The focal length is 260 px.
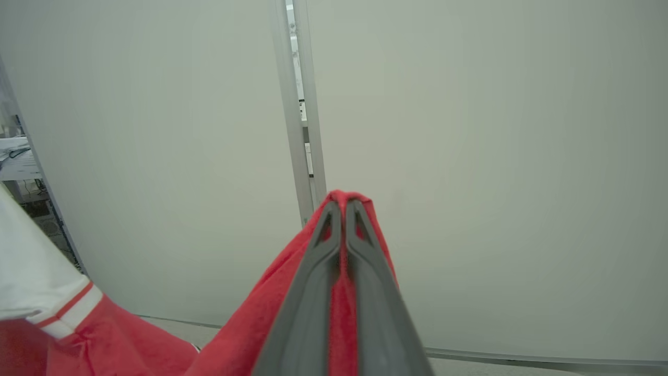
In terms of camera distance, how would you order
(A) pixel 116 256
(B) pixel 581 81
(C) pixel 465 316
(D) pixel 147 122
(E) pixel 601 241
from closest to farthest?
1. (B) pixel 581 81
2. (E) pixel 601 241
3. (C) pixel 465 316
4. (D) pixel 147 122
5. (A) pixel 116 256

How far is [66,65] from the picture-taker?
770mm

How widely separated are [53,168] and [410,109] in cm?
126.2

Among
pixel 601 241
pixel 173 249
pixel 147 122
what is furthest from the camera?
pixel 173 249

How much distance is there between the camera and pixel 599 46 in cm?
47.2

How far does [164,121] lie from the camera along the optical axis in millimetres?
740

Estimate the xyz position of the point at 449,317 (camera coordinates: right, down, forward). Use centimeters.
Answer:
(32.0, 36.2, 70.7)

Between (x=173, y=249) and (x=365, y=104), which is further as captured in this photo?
(x=173, y=249)

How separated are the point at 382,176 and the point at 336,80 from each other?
0.832 feet

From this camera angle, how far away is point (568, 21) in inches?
18.63

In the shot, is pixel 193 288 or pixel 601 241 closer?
pixel 601 241

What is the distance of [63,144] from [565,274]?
1578 mm

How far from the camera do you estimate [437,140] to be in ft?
1.93

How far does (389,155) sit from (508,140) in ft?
0.84

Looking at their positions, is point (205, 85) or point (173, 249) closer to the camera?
point (205, 85)

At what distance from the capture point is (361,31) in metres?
0.56

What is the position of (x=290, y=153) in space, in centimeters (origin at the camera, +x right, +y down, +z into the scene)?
(-11.1, -8.7, 67.6)

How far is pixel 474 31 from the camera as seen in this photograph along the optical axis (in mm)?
515

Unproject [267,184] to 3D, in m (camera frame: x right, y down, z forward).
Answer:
(-0.184, -0.007, 0.717)

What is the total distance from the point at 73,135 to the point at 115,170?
0.20 metres

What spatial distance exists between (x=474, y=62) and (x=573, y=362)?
2.729ft

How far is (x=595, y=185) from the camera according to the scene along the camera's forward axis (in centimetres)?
54.4

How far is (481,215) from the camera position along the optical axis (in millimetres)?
612
